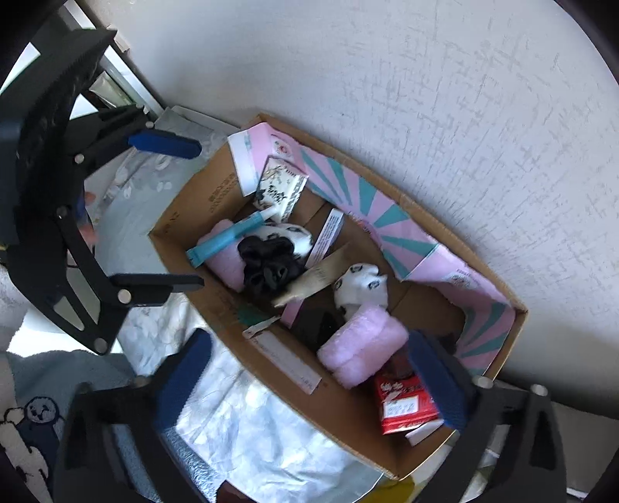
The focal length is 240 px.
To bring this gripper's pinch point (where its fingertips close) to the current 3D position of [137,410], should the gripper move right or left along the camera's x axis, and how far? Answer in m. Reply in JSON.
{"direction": "left", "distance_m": 0.053}

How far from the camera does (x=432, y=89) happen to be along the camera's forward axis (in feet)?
0.29

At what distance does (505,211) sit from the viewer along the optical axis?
0.354ft

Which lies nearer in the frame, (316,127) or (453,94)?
(453,94)

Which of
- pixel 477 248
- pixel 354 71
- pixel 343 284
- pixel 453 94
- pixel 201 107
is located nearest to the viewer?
pixel 453 94

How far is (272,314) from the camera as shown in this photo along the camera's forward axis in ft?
0.81

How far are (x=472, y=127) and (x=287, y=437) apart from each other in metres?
0.32

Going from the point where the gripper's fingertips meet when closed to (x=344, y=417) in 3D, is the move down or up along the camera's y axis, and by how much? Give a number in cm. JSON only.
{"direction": "down", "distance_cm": 8.6}

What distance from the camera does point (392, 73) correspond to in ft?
0.32

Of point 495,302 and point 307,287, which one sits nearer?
point 495,302

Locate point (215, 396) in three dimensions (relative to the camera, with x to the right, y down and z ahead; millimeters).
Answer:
(-113, 167, 239)

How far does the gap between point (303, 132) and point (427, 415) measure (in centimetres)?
26.5

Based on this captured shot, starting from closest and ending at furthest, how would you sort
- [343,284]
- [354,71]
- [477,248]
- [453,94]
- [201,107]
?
1. [453,94]
2. [354,71]
3. [477,248]
4. [343,284]
5. [201,107]

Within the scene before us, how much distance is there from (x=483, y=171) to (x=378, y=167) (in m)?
0.09

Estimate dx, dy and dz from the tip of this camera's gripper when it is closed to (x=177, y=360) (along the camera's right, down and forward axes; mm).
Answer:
(-51, 2, -54)

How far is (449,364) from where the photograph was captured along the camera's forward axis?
0.234ft

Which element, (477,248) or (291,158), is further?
(291,158)

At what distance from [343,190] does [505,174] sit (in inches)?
5.93

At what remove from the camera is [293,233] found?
240mm

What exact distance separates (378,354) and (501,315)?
0.376ft

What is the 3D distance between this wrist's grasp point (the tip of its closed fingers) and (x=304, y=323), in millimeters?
106

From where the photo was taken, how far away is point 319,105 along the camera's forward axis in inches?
6.64

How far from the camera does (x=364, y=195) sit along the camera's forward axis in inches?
7.77

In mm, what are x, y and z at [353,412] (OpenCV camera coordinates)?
(38, 128, 167)

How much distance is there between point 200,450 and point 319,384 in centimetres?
22.4

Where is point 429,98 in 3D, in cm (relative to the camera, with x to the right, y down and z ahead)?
(6.5, -8.7, 9.4)

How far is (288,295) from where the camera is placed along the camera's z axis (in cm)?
23.6
